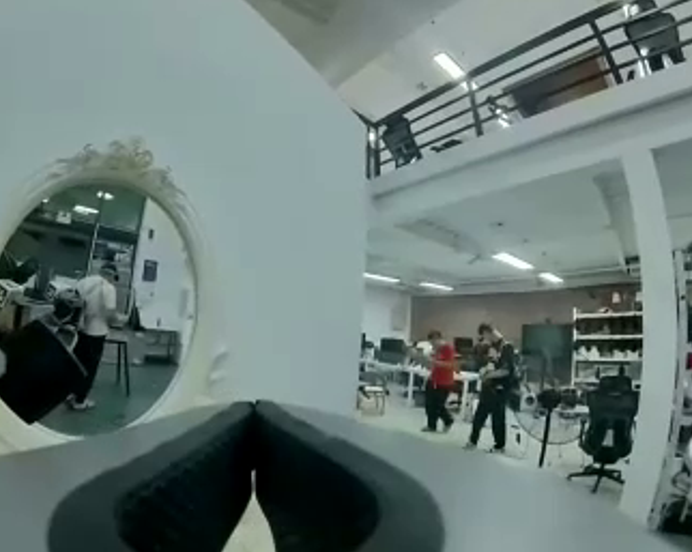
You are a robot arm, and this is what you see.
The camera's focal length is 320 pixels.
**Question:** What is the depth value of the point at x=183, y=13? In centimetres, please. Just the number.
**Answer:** 67.7

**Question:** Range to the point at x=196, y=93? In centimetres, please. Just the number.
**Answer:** 70.5

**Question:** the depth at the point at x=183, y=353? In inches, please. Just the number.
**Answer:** 26.9

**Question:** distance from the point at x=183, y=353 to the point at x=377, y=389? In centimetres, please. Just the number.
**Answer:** 525.6

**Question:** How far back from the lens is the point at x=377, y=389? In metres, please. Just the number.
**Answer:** 5.552

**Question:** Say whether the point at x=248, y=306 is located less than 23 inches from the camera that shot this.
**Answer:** No.

